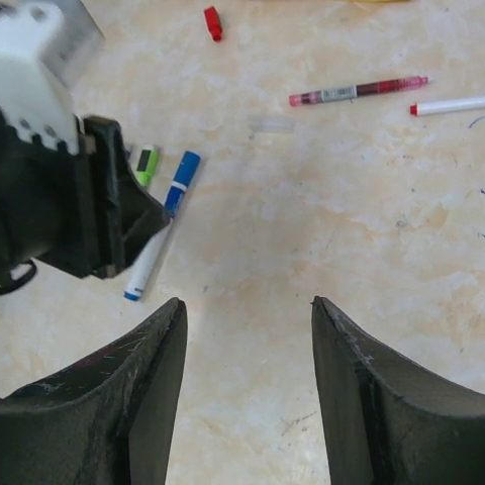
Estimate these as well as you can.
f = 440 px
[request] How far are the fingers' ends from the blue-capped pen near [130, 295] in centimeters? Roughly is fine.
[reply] 26
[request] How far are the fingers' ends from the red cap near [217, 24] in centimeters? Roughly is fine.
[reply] 37
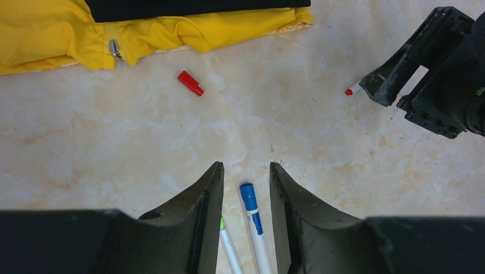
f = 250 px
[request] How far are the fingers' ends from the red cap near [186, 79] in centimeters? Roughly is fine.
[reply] 18
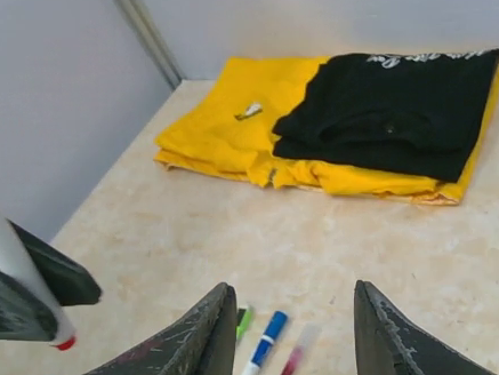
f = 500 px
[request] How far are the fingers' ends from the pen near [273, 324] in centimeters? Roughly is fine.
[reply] 39
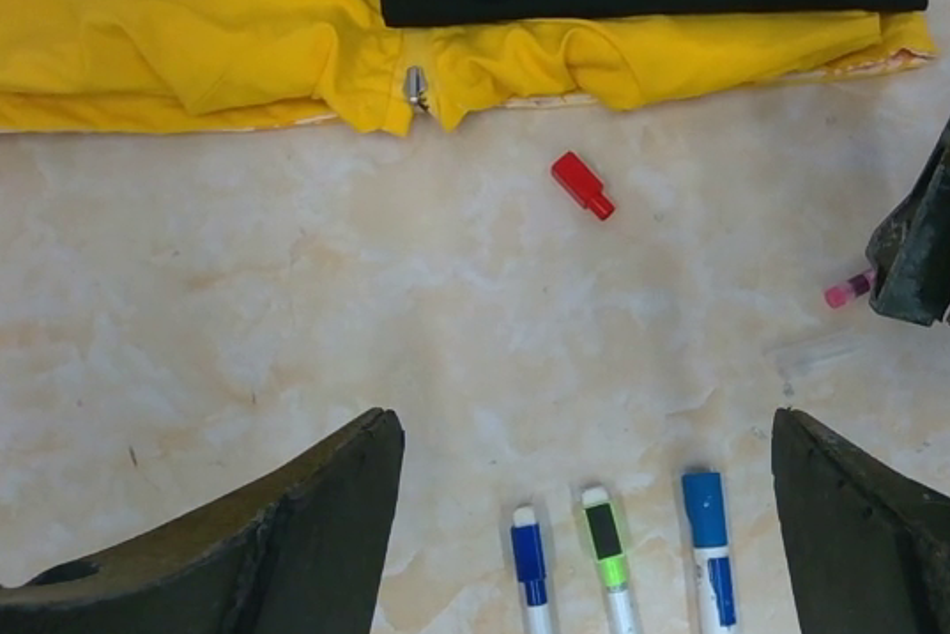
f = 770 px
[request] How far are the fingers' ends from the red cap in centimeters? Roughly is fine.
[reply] 22
